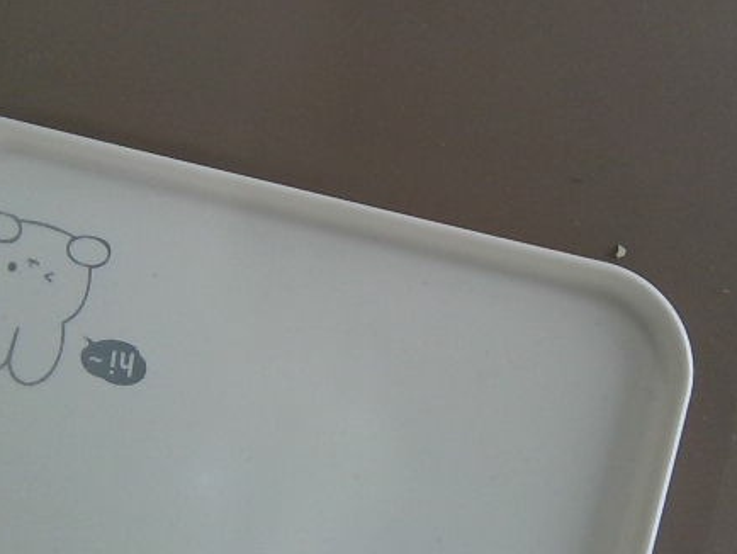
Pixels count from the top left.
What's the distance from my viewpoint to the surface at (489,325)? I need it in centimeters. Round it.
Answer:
27 centimeters
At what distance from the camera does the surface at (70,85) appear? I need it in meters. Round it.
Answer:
0.33 meters
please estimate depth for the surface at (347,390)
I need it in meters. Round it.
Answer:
0.28 meters
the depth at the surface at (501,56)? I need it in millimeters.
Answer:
282 millimeters
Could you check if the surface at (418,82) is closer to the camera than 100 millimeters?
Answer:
No
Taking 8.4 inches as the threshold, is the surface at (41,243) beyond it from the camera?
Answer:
Yes
